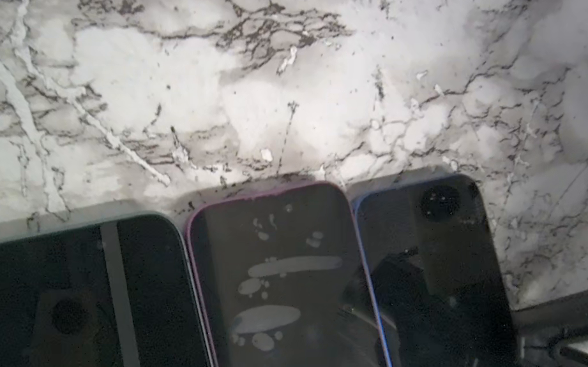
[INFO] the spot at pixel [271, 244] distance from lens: 161 mm.
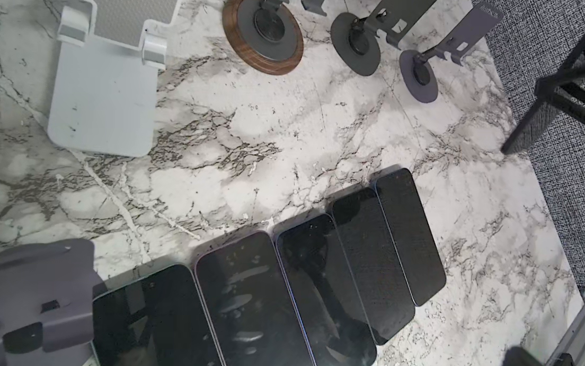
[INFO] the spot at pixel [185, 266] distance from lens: 282 mm.
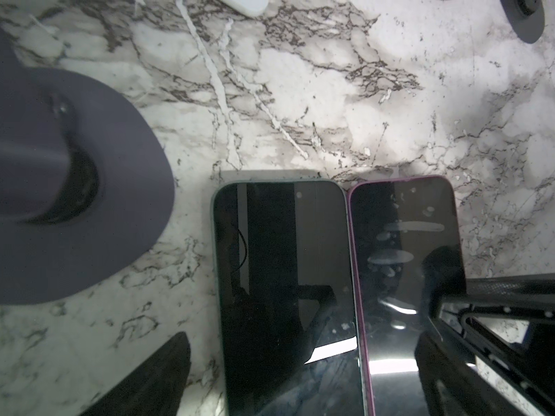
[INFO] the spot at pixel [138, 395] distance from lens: 67 mm.
